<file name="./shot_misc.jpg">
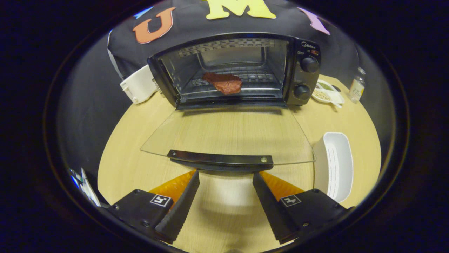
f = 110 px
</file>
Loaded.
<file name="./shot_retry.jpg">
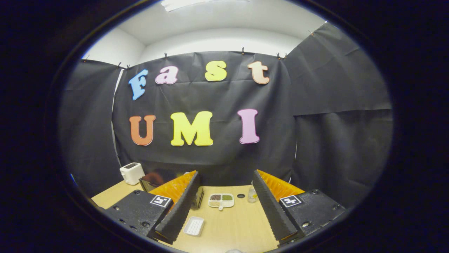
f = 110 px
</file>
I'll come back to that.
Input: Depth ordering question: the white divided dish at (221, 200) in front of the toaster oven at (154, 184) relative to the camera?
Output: Nope
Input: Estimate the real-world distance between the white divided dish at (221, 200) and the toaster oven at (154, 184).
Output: 41.6 centimetres
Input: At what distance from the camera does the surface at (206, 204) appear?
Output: 53.1 centimetres
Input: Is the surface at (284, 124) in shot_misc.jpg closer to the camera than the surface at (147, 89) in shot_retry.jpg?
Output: Yep
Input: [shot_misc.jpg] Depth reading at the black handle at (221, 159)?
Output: 14.7 centimetres
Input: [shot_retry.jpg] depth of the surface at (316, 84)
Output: 55.5 centimetres
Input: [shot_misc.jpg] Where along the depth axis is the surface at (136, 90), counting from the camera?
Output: 34.4 centimetres
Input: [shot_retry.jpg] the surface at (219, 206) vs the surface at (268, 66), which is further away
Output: The surface at (268, 66)
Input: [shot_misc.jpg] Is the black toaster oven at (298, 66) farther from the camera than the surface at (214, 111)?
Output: Nope
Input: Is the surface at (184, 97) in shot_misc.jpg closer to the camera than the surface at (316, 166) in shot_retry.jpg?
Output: Yep
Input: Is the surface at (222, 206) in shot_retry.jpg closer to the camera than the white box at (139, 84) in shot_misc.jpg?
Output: Nope
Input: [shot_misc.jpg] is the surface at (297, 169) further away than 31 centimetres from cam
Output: Nope
